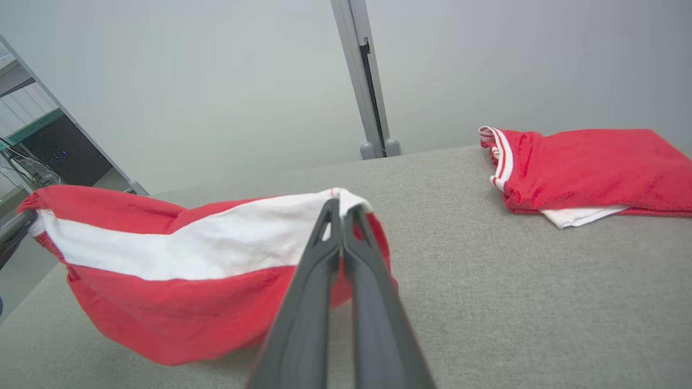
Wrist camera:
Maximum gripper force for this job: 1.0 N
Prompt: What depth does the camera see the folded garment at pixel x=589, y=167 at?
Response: 11.1 inches

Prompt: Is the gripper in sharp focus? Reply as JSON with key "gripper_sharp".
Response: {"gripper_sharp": false}

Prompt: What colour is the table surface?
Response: The table surface is grey.

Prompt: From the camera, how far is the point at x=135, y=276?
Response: 6.4 inches

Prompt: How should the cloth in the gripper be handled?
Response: Grip firmly and move slowly.

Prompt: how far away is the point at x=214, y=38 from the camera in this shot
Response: 25.0 inches

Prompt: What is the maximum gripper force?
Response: The maximum gripper force is 1.0 N.

